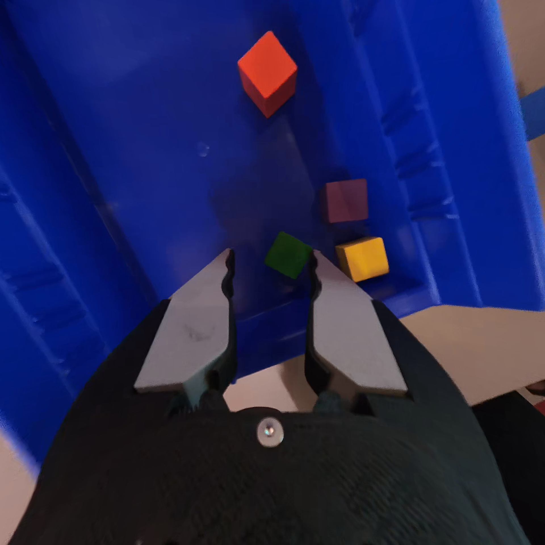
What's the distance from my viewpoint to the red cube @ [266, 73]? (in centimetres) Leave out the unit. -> 13.3
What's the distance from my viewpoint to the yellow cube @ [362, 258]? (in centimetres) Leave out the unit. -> 15.3
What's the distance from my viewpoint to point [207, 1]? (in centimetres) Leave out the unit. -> 14.9
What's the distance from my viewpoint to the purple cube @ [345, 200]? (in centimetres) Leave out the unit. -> 14.7
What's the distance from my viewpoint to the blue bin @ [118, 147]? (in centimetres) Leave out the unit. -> 16.5
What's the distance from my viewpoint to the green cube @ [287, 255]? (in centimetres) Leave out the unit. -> 15.1
